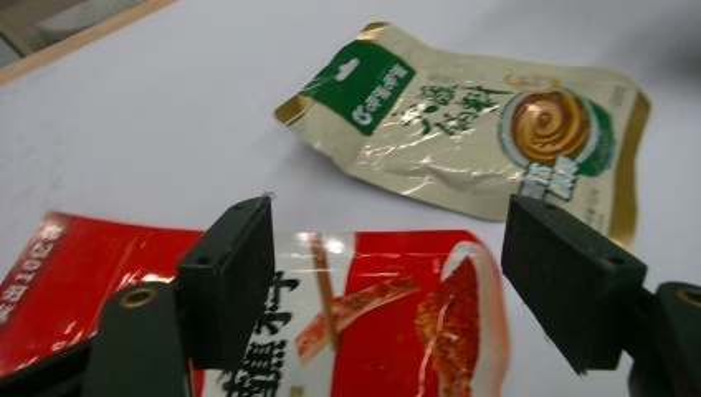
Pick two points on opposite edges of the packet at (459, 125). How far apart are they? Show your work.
Actual size ≈ 17.7 cm
Endpoints: (299, 91), (632, 163)
Apparent size = √((632 - 299)² + (163 - 91)²) = 341 px
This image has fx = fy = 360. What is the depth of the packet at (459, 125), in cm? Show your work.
Distance from the camera = focal length · actual size / apparent size = 360 · 17.7 / 341 = 18.7 cm
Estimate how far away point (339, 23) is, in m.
0.288
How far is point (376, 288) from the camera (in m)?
0.144
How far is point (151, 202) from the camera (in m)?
0.208
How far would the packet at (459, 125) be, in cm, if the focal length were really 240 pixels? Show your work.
Distance from the camera = focal length · actual size / apparent size = 240 · 17.7 / 341 = 12.5 cm
